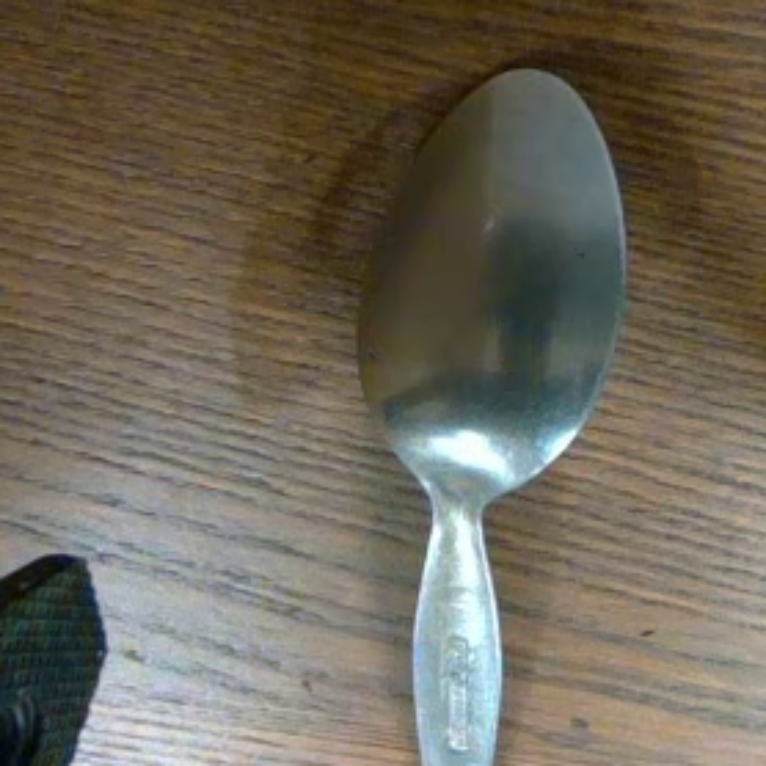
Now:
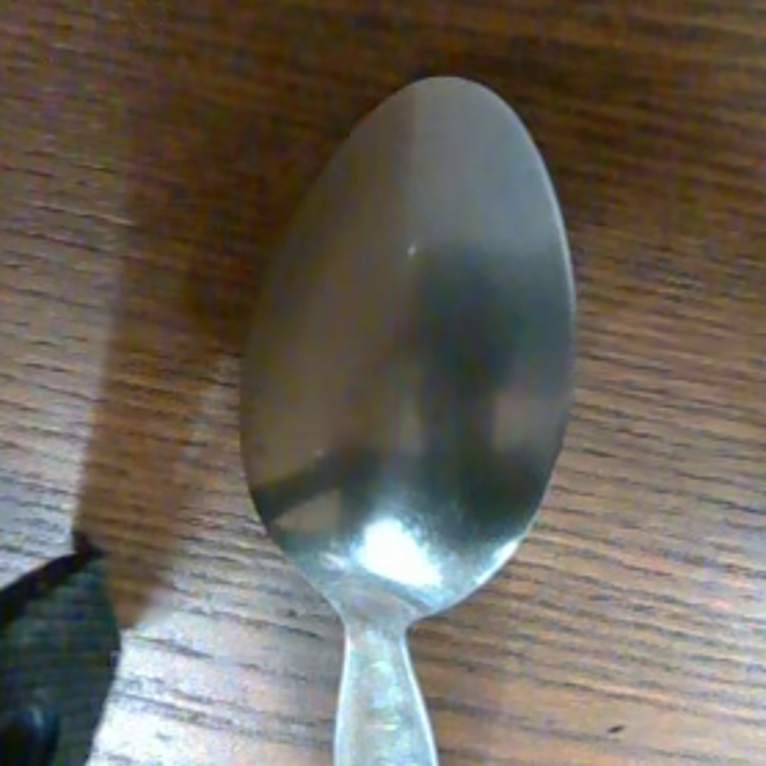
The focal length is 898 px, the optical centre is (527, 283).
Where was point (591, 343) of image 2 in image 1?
[634, 287]
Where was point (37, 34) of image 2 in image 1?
[214, 32]
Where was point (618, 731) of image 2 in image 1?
[650, 634]
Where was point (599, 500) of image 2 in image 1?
[637, 422]
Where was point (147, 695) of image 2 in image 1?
[252, 590]
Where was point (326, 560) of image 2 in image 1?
[421, 450]
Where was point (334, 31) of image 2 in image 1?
[442, 33]
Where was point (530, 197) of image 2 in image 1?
[590, 162]
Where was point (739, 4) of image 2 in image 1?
[755, 15]
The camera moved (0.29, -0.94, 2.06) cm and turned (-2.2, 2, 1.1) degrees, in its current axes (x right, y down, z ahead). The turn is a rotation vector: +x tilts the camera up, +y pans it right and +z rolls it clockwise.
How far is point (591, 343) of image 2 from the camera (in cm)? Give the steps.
In image 1: (634, 287)
Lens distortion: small
Corrected for the turn = (634, 287) rotated by (2.2, -2, -1.1) degrees = (602, 251)
Parallax in y = 251 − 343 = -92 px
Pixels from centre = 251 − 283 = -32 px
Depth = (focal length × move down − pixels from centre × move ahead) ÷ parallax = (898 × (-0.94) − (-32) × 2.06) ÷ (-92) = (-844.12 − (-65.92)) ÷ (-92) = -778.2 ÷ (-92) = 8.5 cm
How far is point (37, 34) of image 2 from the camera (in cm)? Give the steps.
In image 1: (214, 32)
Lens distortion: small
Corrected for the turn = (214, 32) rotated by (2.2, -2, -1.1) degrees = (169, -3)
Parallax in x = 169 − 37 = 132 px
Pixels from centre = 169 − 527 = -358 px
Depth = (focal length × move right − pixels from centre × move ahead) ÷ parallax = (898 × 0.29 − (-358) × 2.06) ÷ 132 = (260.42 − (-737.48)) ÷ 132 = 997.9 ÷ 132 = 7.6 cm
